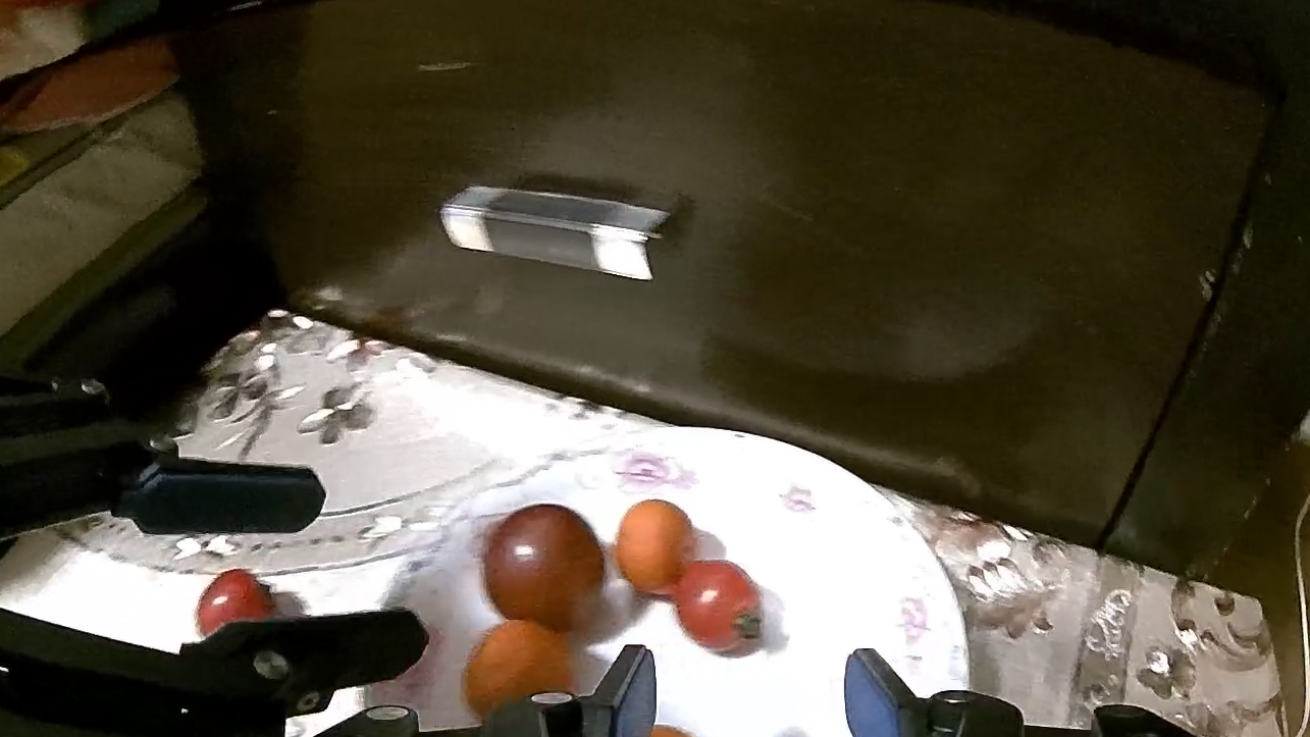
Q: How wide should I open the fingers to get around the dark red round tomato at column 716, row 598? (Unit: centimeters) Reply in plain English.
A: Something like 2.7 centimetres.
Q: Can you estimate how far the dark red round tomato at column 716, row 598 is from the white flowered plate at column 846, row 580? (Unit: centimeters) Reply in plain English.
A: ~4.6 centimetres
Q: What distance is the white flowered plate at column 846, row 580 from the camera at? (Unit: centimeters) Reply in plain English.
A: 24.5 centimetres or so.
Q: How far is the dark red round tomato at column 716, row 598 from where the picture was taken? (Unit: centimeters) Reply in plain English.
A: 22.6 centimetres.
